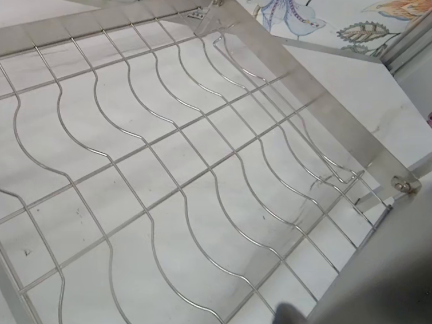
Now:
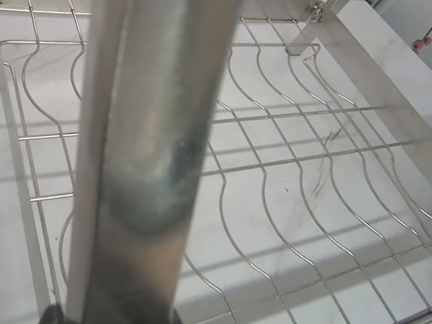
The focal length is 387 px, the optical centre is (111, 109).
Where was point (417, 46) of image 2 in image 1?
out of view
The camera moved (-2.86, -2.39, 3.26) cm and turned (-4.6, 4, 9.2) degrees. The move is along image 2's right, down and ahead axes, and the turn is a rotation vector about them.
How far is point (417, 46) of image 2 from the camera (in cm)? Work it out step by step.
Match in image 1: out of view, so can't triangulate
Depth by eye ≈ 65.6 cm
